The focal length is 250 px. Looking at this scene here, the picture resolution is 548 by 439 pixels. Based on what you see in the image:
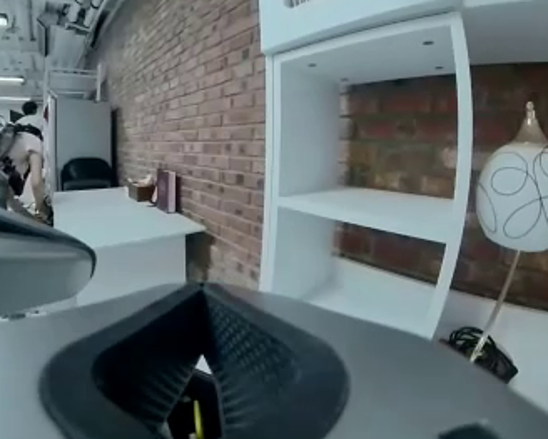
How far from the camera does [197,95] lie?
3.269 ft

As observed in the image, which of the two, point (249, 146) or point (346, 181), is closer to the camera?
point (346, 181)

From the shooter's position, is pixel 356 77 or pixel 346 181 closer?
pixel 356 77

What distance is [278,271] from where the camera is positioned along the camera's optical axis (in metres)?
0.48

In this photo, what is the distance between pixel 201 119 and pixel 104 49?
228.0 cm

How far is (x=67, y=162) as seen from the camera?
1.55 meters

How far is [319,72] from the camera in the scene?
1.393ft

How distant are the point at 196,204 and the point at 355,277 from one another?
2.600ft

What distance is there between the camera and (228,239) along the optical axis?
3.393ft

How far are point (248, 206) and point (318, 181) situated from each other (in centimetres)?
44.1

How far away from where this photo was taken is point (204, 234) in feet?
3.76

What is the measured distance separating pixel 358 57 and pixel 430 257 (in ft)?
1.51

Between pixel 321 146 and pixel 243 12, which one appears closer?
pixel 321 146

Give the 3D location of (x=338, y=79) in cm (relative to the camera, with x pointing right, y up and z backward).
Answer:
(14.3, 27.6, -46.8)

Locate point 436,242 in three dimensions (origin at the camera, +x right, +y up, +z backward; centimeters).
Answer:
(36.4, -6.3, -55.3)

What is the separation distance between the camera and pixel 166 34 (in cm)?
107.2

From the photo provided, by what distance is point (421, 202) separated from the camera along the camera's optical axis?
1.389 ft
